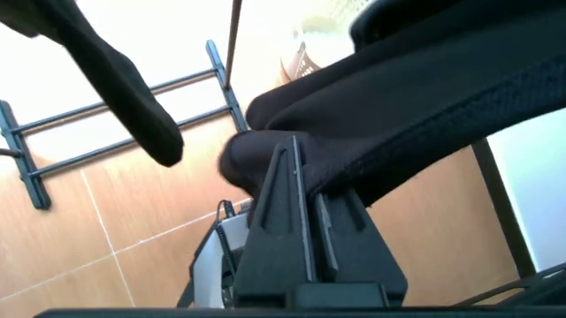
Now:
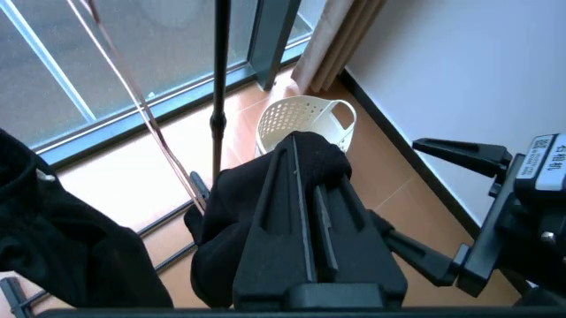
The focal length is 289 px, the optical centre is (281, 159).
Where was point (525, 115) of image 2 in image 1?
out of view
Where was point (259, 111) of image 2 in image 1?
out of view
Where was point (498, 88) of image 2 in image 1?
out of view
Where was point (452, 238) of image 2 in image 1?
[469, 192]
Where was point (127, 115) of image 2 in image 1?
out of view
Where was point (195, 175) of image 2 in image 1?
[213, 45]
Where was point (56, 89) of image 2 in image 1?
out of view
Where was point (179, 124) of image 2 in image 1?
out of view
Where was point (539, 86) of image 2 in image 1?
out of view
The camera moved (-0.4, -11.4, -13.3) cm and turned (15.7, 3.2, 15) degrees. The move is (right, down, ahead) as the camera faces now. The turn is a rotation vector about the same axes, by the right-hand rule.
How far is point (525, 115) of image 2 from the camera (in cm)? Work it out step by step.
Match in image 1: out of view, so can't triangulate
Depth by eye ≈ 108.0 cm
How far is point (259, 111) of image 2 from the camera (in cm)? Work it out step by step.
Match in image 1: out of view, so can't triangulate
Depth by eye ≈ 156.3 cm
